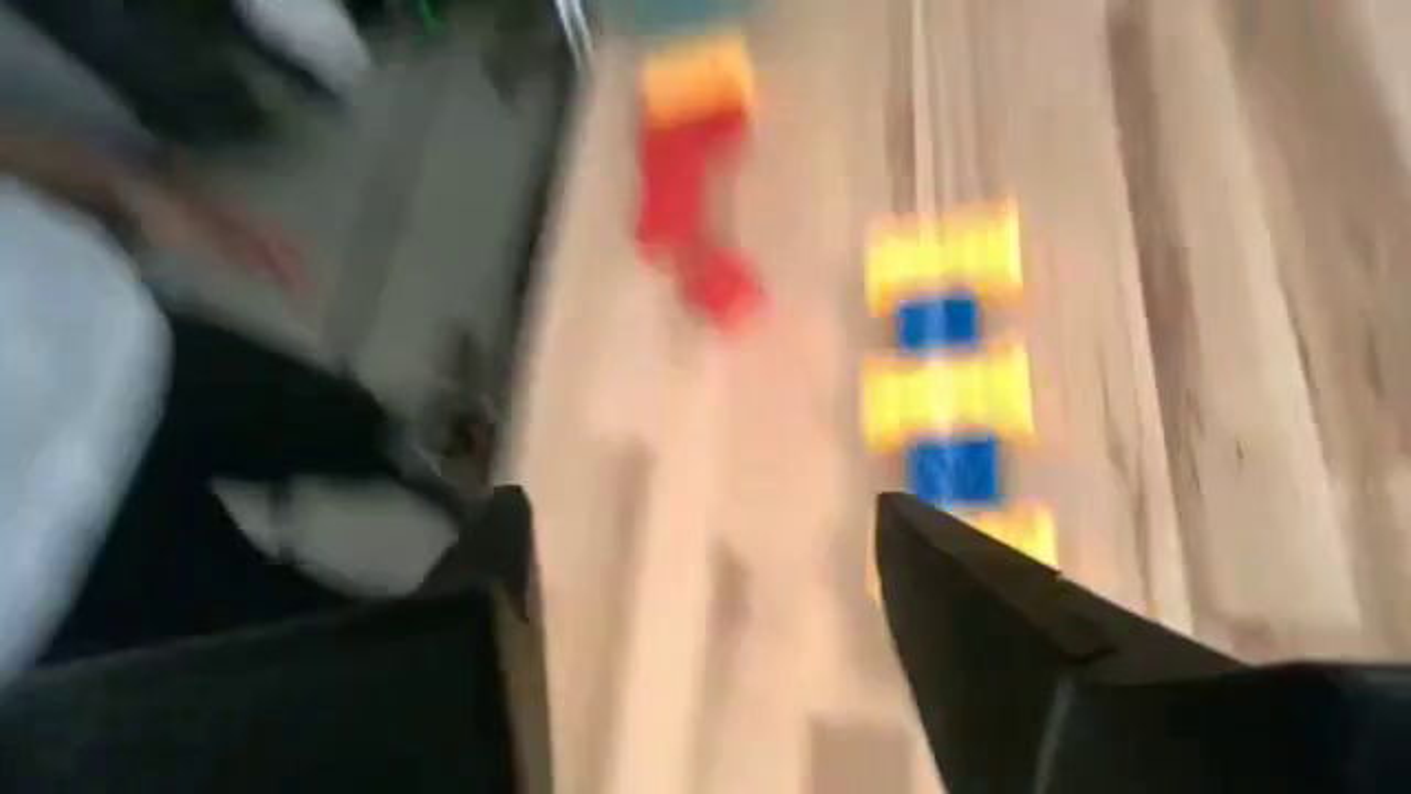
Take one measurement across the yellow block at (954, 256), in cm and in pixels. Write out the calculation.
Real size ≈ 6.2 cm
Edge pixels: (867, 270), (1020, 247)
Size in pixels = √((1020 - 867)² + (270 - 247)²) = 155 px
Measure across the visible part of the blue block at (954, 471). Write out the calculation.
Real size ≈ 3.4 cm
Edge pixels: (907, 471), (1002, 471)
Size in pixels = 1002 - 907 = 95 px
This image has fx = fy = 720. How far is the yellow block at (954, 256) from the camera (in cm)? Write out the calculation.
Distance from the camera = focal length · real size / size in pixels = 720 · 6.2 / 155 = 28.8 cm
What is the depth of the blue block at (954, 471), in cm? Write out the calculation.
Distance from the camera = focal length · real size / size in pixels = 720 · 3.4 / 95 = 25.8 cm
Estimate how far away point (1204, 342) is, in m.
0.264
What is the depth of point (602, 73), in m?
0.494
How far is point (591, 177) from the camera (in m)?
0.457
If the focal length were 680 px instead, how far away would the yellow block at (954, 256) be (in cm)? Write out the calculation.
Distance from the camera = focal length · real size / size in pixels = 680 · 6.2 / 155 = 27.2 cm
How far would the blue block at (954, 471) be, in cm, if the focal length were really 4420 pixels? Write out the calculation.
Distance from the camera = focal length · real size / size in pixels = 4420 · 3.4 / 95 = 158.2 cm
